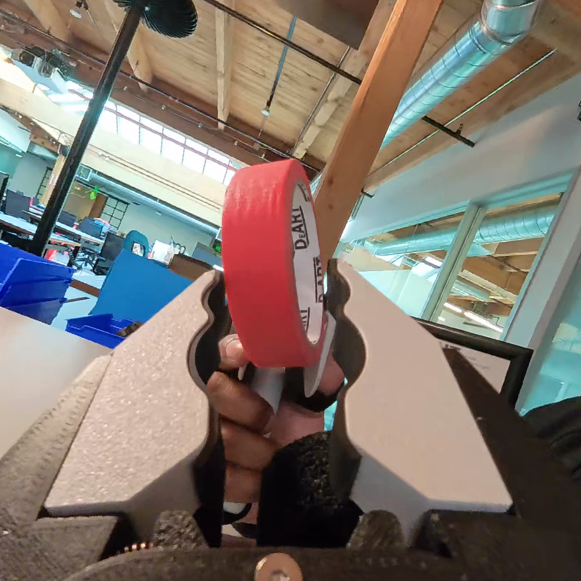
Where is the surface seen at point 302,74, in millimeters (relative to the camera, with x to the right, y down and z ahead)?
(117, -2230, 4295)

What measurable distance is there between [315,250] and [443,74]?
104.19 inches

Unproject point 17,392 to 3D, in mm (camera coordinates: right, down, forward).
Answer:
(-266, 100, 374)

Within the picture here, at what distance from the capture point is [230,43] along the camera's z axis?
13.685 feet

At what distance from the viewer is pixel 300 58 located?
13.294 ft

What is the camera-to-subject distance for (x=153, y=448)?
0.069 m

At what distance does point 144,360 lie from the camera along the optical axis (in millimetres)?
89

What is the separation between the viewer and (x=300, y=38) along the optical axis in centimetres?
376.3

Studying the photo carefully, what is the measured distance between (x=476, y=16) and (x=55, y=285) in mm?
2212

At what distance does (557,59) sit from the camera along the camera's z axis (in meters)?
2.771

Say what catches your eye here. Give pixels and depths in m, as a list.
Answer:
- table (8, 350): 0.459 m

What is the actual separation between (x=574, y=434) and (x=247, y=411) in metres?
0.295

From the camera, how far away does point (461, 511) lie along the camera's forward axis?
0.060m

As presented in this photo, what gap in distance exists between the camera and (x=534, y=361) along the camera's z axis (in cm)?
214.0
